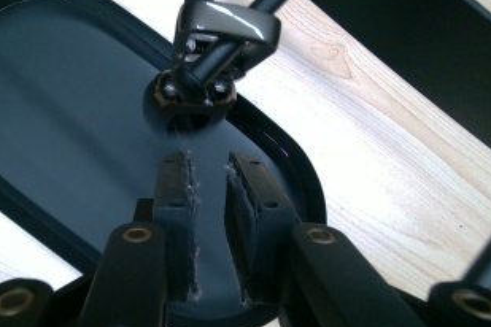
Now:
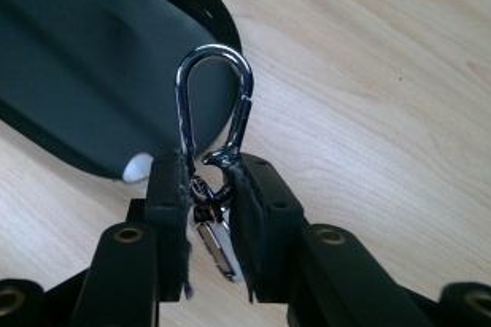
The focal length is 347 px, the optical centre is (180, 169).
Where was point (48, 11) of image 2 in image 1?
[120, 137]
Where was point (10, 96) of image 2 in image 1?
[77, 225]
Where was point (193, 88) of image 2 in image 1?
hidden
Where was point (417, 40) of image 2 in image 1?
[479, 188]
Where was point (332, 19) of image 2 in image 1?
[402, 162]
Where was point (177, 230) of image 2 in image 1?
on the gripper
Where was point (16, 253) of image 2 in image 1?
out of view
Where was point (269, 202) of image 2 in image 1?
on the gripper
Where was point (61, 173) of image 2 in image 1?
hidden
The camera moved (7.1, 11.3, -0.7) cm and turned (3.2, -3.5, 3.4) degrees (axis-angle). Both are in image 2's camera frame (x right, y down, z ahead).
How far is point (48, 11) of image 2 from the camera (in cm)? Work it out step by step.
Same point in image 1: (120, 137)
Lens distortion: small
Corrected for the turn = (120, 137) rotated by (-3.2, 3.5, -3.4) degrees = (141, 160)
Shift in y = 160 - 11 = 149 px
Pixels from centre = 160 - 169 = -9 px
Depth = (focal length * move down - pixels from centre * move ahead) / shift = (347 * 11.3 - (-9) * (-0.7)) / 149 = (3921.1 - 6.3) / 149 = 3914.8 / 149 = 26.3 cm
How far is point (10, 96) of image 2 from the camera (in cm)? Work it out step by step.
Same point in image 1: (77, 225)
Lens distortion: small
Corrected for the turn = (77, 225) rotated by (-3.2, 3.5, -3.4) degrees = (103, 249)
Shift in y = 249 - 96 = 153 px
Pixels from centre = 249 - 169 = 80 px
Depth = (focal length * move down - pixels from centre * move ahead) / shift = (347 * 11.3 - 80 * (-0.7)) / 153 = (3921.1 - (-56)) / 153 = 3977.1 / 153 = 26.0 cm
